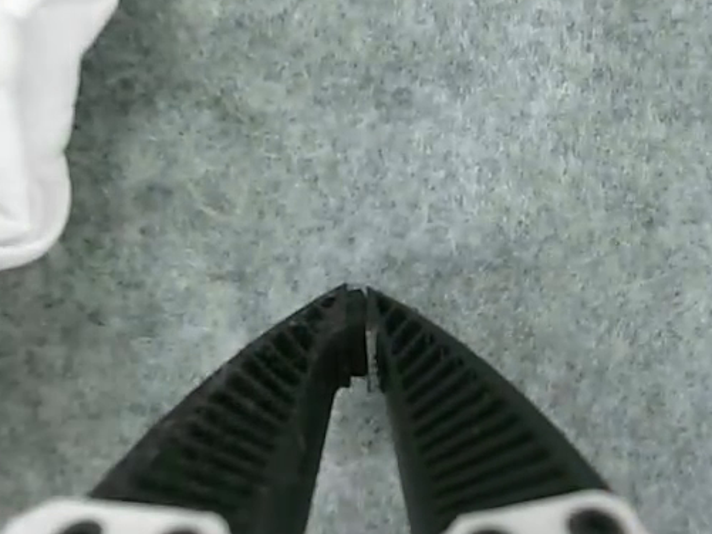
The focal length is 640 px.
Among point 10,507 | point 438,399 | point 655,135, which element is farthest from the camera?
point 655,135

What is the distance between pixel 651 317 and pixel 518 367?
0.037m

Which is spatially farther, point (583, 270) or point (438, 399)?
point (583, 270)

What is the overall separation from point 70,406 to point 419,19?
0.112 m

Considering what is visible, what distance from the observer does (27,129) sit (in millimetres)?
119

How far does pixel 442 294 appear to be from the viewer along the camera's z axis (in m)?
0.148

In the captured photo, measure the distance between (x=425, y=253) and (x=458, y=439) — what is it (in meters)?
0.060

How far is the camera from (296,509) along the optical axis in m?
0.102

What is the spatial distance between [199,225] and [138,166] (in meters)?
0.017

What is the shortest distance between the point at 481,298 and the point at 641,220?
0.045 metres

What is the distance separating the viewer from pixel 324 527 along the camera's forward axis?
0.147 meters

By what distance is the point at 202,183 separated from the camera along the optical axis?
0.454ft

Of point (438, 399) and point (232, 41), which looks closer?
point (438, 399)

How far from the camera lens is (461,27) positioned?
146 mm

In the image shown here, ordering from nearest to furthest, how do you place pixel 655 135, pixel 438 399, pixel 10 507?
pixel 438 399, pixel 10 507, pixel 655 135

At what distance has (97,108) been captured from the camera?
135mm

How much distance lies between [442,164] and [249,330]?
0.057 meters

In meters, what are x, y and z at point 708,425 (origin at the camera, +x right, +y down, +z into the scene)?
(0.089, 0.040, 0.162)

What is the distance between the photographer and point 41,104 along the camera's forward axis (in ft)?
0.395

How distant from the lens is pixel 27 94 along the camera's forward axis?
11.8 centimetres

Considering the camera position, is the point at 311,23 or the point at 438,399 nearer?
the point at 438,399

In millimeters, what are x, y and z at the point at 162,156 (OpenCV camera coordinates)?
(-41, -23, 137)

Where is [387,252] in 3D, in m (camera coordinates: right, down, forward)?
(0.007, -0.003, 0.145)
